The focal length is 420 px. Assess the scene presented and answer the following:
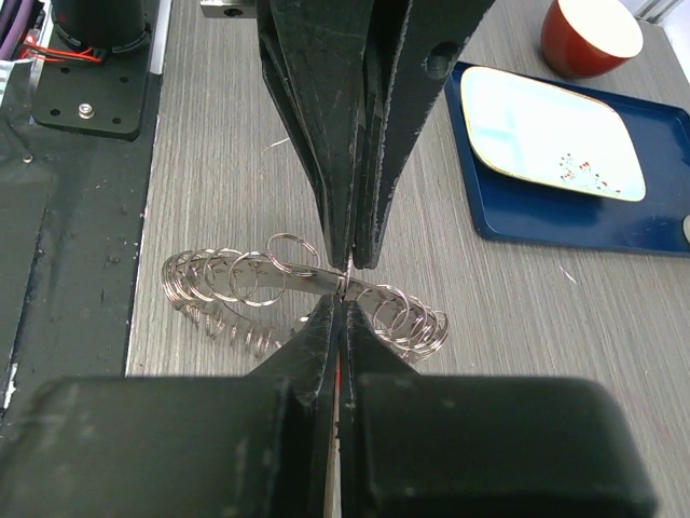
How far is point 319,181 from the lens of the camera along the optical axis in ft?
0.489

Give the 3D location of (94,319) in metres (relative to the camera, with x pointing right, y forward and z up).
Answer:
(-0.159, 0.264, -0.039)

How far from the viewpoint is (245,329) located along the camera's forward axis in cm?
28.9

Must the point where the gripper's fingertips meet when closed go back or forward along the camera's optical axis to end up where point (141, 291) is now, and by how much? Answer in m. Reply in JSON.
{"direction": "forward", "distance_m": 0.130}

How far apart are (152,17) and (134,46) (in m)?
0.047

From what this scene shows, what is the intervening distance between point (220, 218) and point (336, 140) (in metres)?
0.225

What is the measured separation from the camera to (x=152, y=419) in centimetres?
3.2

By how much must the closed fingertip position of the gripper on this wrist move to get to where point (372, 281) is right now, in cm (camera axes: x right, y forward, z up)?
(2.3, 18.3, 0.0)

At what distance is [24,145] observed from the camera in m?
0.290

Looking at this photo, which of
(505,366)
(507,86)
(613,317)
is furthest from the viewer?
(507,86)

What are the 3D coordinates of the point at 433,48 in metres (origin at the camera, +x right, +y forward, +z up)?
(0.019, 0.094, 0.047)

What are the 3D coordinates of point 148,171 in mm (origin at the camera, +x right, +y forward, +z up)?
(-148, 313, 65)

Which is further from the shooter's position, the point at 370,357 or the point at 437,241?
the point at 437,241

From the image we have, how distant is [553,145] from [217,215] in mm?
355

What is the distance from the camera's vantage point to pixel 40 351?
249 mm

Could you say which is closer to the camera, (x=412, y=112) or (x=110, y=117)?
(x=412, y=112)

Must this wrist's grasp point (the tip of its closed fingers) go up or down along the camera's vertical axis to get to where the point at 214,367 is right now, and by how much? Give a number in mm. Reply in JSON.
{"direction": "down", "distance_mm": 53}

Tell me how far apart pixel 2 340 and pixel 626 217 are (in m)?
0.553

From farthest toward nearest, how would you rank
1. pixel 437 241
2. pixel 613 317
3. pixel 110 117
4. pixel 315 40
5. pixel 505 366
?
pixel 613 317
pixel 437 241
pixel 505 366
pixel 110 117
pixel 315 40

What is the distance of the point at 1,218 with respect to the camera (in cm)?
26.8

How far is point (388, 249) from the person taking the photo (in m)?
0.349

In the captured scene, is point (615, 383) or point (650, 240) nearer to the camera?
point (615, 383)

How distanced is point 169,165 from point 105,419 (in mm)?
320

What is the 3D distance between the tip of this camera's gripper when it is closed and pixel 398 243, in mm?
212

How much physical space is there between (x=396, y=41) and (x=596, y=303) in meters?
0.388

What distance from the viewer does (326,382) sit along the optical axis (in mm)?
76

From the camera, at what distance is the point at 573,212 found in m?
0.429
